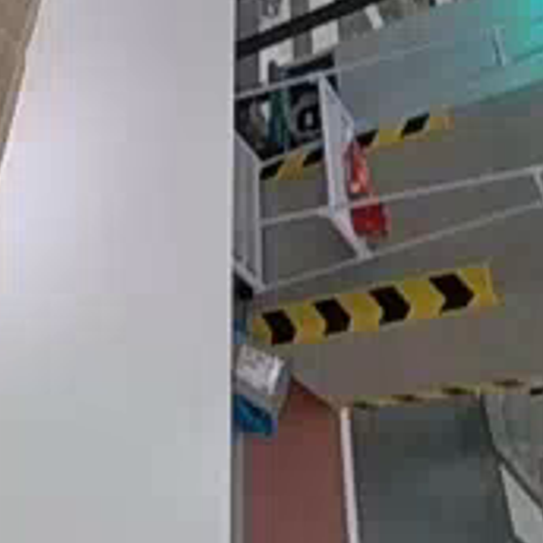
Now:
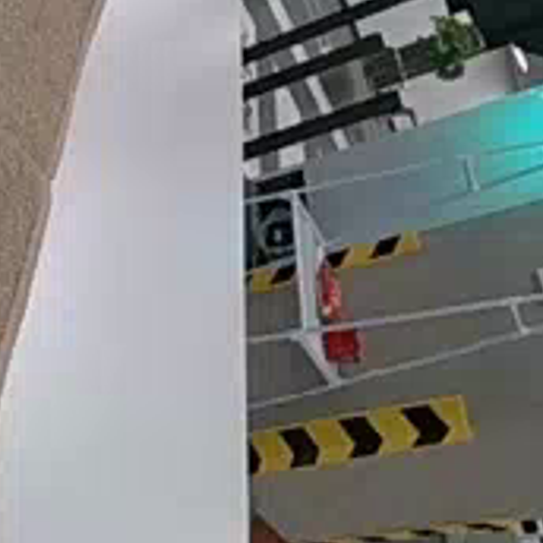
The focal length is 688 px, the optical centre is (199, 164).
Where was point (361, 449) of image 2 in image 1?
[390, 316]
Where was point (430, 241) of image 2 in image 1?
[459, 116]
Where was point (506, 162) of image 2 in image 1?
[541, 32]
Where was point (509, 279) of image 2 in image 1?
[536, 149]
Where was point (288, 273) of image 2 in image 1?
[319, 155]
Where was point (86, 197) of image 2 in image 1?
[69, 59]
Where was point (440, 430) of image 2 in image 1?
[465, 296]
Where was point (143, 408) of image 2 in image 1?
[128, 236]
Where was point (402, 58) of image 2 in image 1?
out of view
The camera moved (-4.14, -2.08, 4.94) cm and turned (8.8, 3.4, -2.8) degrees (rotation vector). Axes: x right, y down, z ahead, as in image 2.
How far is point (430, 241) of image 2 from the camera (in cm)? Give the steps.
In image 1: (459, 116)
Lens distortion: small
With the camera's turn undone = (459, 116) rotated by (-8.8, -3.4, 2.8) degrees = (413, 233)
Disparity in x = 413 - 430 = -17 px
Pixels from centre = 413 - 199 = 214 px
Depth = (focal length · move right - pixels from centre · move ahead) / disparity = (688 · (-4.14) - 214 · 4.94) / (-17) = (-2848.32 - 1057.16) / (-17) = -3905.48 / (-17) = 229.7 cm
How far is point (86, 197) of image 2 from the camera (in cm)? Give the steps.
In image 1: (69, 59)
Lens distortion: small
With the camera's turn undone = (69, 59) rotated by (-8.8, -3.4, 2.8) degrees = (31, 158)
Disparity in x = 31 - 86 = -55 px
Pixels from centre = 31 - 199 = -168 px
Depth = (focal length · move right - pixels from centre · move ahead) / disparity = (688 · (-4.14) - (-168) · 4.94) / (-55) = (-2848.32 - (-829.92)) / (-55) = -2018.4 / (-55) = 36.7 cm
